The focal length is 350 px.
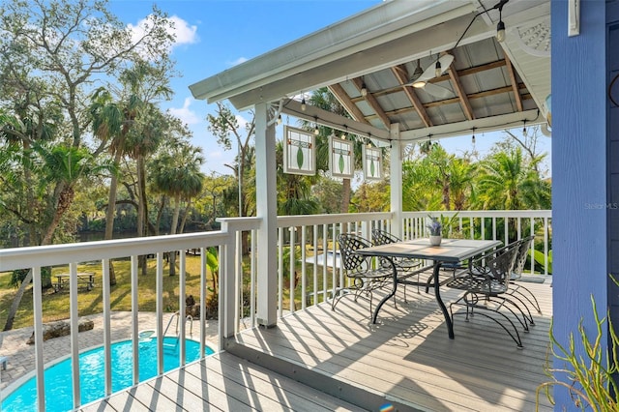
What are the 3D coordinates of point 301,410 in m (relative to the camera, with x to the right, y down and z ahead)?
(-0.05, 1.29, 2.21)

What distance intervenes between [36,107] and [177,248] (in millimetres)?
16374

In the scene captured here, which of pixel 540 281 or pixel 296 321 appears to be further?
pixel 540 281

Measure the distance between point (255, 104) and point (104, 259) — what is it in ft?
6.74

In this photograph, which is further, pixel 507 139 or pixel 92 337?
pixel 507 139

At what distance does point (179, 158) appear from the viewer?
766 inches

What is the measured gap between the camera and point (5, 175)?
43.3ft

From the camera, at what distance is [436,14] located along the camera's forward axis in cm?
213

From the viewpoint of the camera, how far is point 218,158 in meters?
21.0

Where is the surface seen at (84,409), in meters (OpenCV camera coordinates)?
(-1.43, 1.30, 2.23)

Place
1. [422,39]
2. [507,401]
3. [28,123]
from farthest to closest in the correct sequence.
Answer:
[28,123] → [422,39] → [507,401]

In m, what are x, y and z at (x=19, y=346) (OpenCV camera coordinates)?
(-8.49, 4.12, 10.28)

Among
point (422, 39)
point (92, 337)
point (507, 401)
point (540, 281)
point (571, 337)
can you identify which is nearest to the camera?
point (571, 337)

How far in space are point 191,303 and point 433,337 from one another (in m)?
11.1

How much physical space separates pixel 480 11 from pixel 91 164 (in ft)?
49.9

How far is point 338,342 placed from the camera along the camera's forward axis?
3025mm

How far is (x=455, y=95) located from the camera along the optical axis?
15.9 feet

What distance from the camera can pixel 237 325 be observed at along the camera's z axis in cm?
334

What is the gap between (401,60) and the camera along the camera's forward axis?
272 cm

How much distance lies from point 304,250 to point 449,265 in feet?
6.15

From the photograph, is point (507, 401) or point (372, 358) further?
point (372, 358)

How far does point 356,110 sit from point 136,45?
1598 centimetres

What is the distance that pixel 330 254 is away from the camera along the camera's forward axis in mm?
13219
